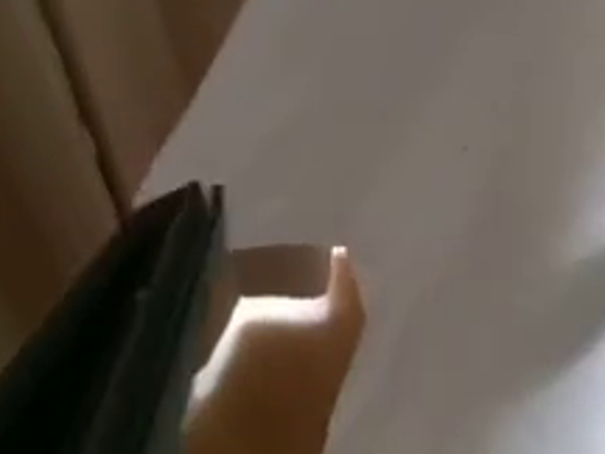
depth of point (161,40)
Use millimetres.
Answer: 878 millimetres.
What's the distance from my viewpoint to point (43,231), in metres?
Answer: 0.961 metres.
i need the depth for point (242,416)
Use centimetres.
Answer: 126.7 centimetres.
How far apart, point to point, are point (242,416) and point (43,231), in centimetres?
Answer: 43.7 centimetres.
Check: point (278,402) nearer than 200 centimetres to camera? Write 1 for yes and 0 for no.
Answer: 1
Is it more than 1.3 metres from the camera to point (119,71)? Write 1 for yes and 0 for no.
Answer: 0
